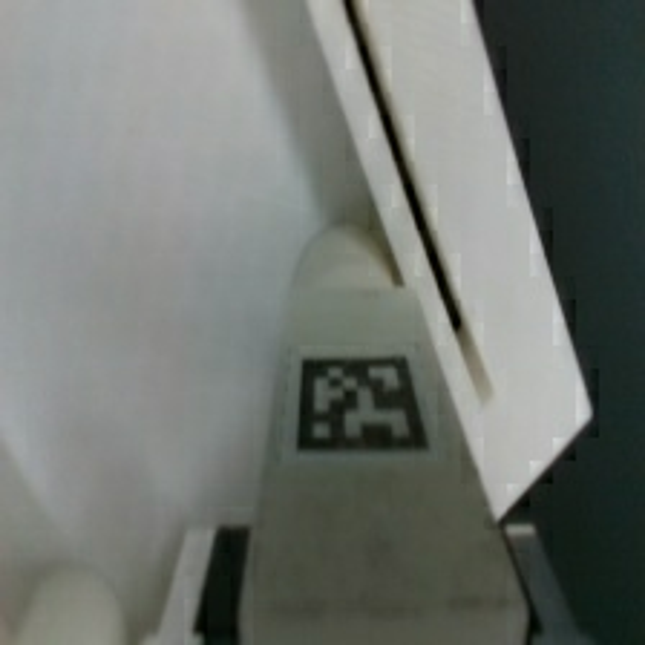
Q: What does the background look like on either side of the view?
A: It is a plain whitish surface on the left and a dark, bluish-grey area on the right.
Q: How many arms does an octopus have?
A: An octopus has eight arms.
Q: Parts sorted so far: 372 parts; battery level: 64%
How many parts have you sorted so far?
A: 372 parts
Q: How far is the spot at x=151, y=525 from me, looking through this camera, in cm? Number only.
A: 15.7
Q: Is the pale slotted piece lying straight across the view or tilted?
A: It is tilted, running diagonally from the top down towards the lower right.
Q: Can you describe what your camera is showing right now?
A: A grey, tapering part of what looks like my gripper reaches up from the bottom of the view, with a square black-and-white tag on it. To its right is a slanted, pale flat piece with a long narrow slot, set against a dark area. The left side is mostly a plain, whitish surface.
